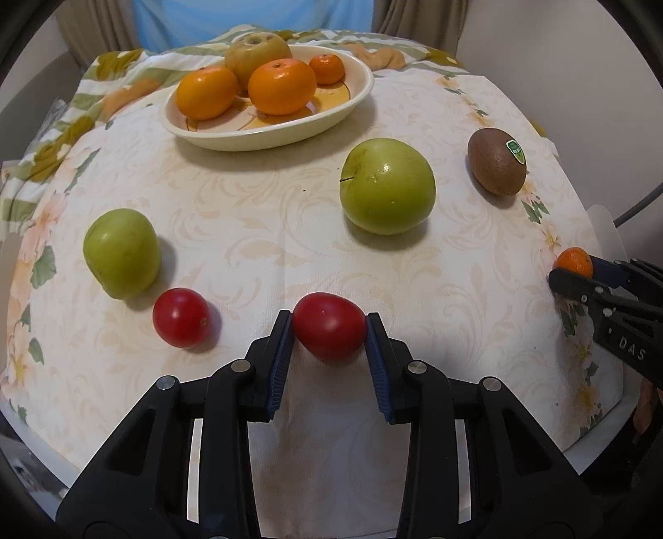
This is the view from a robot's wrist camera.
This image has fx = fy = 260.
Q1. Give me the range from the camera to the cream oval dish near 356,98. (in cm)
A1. 16.6 cm

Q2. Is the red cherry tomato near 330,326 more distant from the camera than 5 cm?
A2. Yes

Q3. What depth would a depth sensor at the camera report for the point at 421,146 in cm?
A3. 19.3 cm

